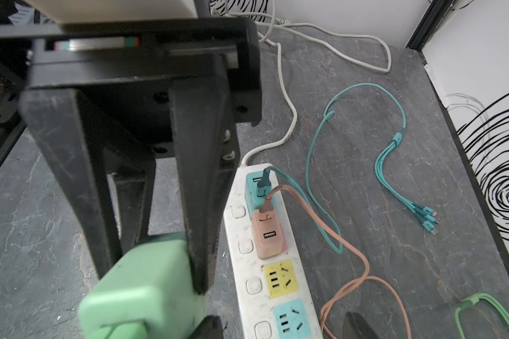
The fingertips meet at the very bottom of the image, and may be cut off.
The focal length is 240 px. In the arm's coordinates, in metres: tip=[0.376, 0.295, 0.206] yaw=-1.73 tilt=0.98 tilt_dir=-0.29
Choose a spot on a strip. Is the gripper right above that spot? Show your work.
Strip: at (262, 309)
Going straight down, the gripper lands at: (250, 327)
Gap right in the picture ≈ 0.011 m
Gap up in the picture ≈ 0.016 m
Picture right, in the arm's axes = (cos(yaw), sin(yaw)) = (cos(-1.73), sin(-1.73)) = (-0.159, -0.987)
Picture up, in the arm's axes = (-sin(yaw), cos(yaw)) = (0.987, -0.159)
Move = gap right * picture right + gap up * picture up = 0.011 * (-0.159, -0.987) + 0.016 * (0.987, -0.159) = (0.014, -0.013) m
Goal = tip + move = (0.376, 0.295) + (0.014, -0.013) = (0.390, 0.282) m
Distance to move = sqrt(0.014^2 + (-0.013)^2) = 0.019 m
Lined up (within 0.02 m)? 0.019 < 0.02, so yes
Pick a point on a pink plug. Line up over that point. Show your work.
Pink plug: at (269, 236)
Going straight down, the gripper lands at: (250, 327)
Gap right in the picture ≈ 0.010 m
Gap up in the picture ≈ 0.076 m
Picture right, in the arm's axes = (cos(yaw), sin(yaw)) = (cos(-1.73), sin(-1.73)) = (-0.159, -0.987)
Picture up, in the arm's axes = (-sin(yaw), cos(yaw)) = (0.987, -0.159)
Move = gap right * picture right + gap up * picture up = 0.010 * (-0.159, -0.987) + 0.076 * (0.987, -0.159) = (0.073, -0.022) m
Goal = tip + move = (0.376, 0.295) + (0.073, -0.022) = (0.449, 0.273) m
Distance to move = sqrt(0.073^2 + (-0.022)^2) = 0.076 m
Lined up before moving (within 0.02 m)? 0.076 >= 0.02, so no
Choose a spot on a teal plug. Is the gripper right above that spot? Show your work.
Teal plug: at (255, 190)
Going straight down, the gripper lands at: (250, 327)
Gap right in the picture ≈ -0.008 m (as if seen from straight overhead; perspective puts the point's pixel right of the landing spot)
Gap up in the picture ≈ 0.123 m
Picture right, in the arm's axes = (cos(yaw), sin(yaw)) = (cos(-1.73), sin(-1.73)) = (-0.159, -0.987)
Picture up, in the arm's axes = (-sin(yaw), cos(yaw)) = (0.987, -0.159)
Move = gap right * picture right + gap up * picture up = -0.008 * (-0.159, -0.987) + 0.123 * (0.987, -0.159) = (0.123, -0.012) m
Goal = tip + move = (0.376, 0.295) + (0.123, -0.012) = (0.499, 0.283) m
Distance to move = sqrt(0.123^2 + (-0.012)^2) = 0.124 m
Lined up (within 0.02 m)? 0.124 >= 0.02, so no
